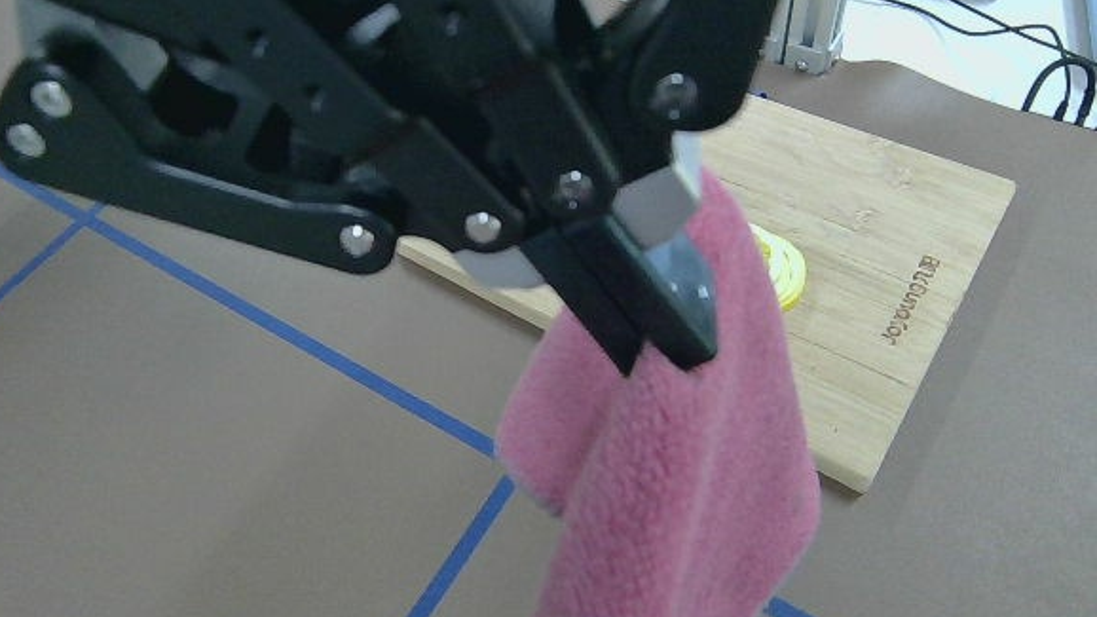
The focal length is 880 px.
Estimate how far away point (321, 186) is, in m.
0.13
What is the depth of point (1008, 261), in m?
0.54
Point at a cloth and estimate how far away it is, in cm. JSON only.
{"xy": [676, 477], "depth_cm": 15.1}
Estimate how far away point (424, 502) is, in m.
0.49
